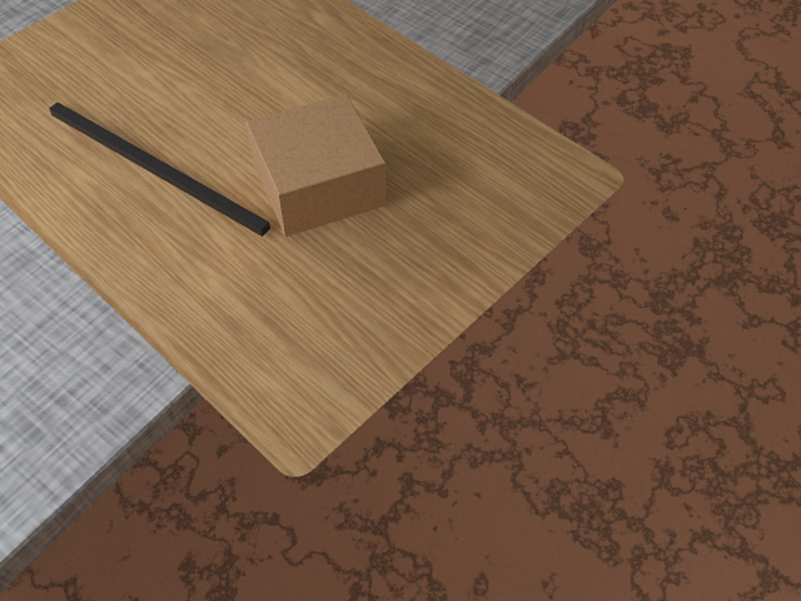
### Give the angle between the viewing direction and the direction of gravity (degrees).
35

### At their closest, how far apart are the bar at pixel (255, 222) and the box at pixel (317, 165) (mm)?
8

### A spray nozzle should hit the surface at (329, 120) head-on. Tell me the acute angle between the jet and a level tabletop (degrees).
90

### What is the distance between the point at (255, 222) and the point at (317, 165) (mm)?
71

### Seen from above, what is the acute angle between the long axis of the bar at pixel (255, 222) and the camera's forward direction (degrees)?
57

